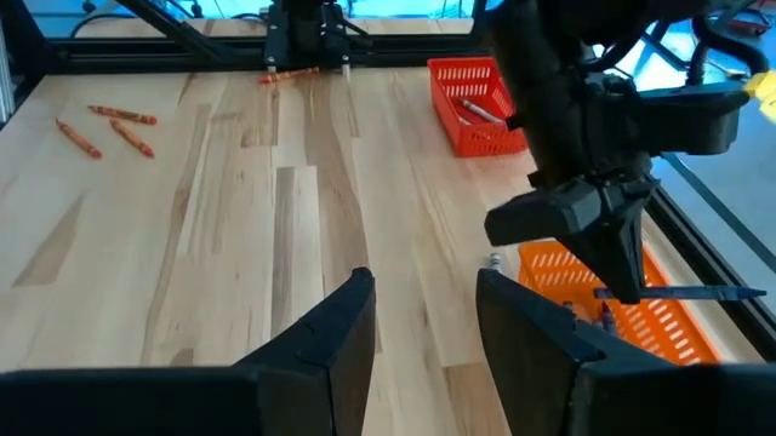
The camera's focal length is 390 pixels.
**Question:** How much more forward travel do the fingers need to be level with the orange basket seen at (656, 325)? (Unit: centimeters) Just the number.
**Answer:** 16.8

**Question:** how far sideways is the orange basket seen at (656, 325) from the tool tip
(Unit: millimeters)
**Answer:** 200 to the right

